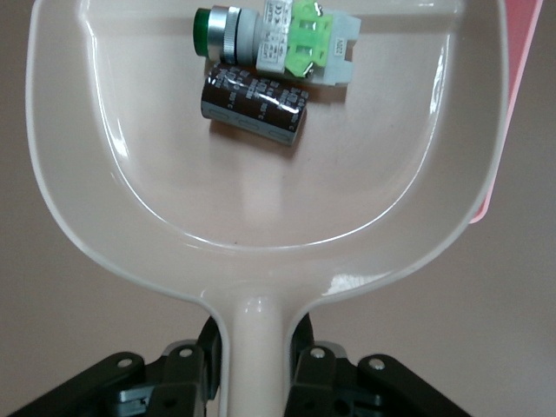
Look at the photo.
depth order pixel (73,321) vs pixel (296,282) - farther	pixel (73,321)
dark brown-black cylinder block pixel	(254,108)
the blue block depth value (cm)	not in this picture
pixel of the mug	mug not visible
